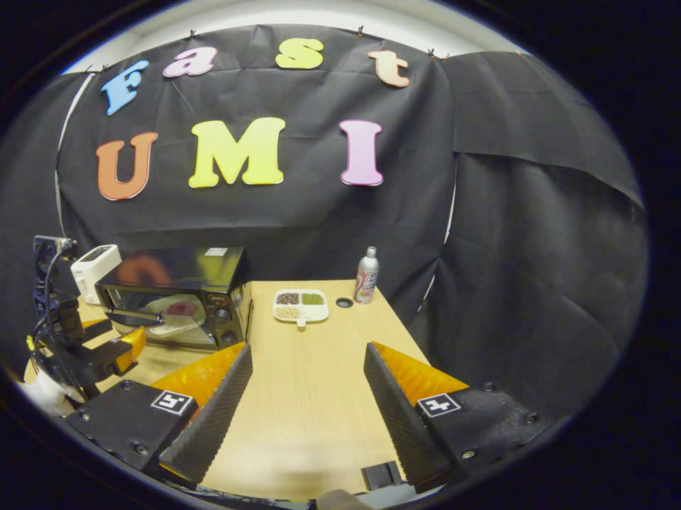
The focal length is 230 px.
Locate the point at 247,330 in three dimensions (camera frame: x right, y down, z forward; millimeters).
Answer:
(-210, 199, 464)

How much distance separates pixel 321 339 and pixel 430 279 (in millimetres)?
675

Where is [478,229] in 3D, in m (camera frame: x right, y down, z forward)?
(0.531, -0.112, 0.741)

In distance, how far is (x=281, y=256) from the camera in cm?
79.8

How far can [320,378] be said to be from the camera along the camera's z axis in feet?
1.285

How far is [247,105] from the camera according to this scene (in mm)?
578

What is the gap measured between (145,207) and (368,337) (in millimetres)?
902

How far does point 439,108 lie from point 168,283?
1.153 m

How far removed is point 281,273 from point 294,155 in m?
0.487

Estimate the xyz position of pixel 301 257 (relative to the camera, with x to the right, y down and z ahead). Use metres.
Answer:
(-0.142, 0.010, 0.817)

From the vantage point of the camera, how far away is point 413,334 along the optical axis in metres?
1.079

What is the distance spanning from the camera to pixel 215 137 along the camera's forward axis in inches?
23.38

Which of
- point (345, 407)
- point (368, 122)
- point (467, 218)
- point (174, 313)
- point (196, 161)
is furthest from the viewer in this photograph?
point (467, 218)

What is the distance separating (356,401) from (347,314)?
1.007 feet

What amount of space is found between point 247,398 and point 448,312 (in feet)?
2.819

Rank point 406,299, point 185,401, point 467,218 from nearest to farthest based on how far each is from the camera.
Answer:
1. point 185,401
2. point 467,218
3. point 406,299

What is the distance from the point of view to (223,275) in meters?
0.397

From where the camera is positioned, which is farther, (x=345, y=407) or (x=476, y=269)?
(x=476, y=269)

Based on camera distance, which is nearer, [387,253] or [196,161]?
[196,161]

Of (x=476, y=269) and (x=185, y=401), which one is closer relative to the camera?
(x=185, y=401)

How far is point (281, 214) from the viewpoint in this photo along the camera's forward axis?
745 millimetres

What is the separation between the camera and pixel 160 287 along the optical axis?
0.317 meters

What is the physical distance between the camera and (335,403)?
33.2cm
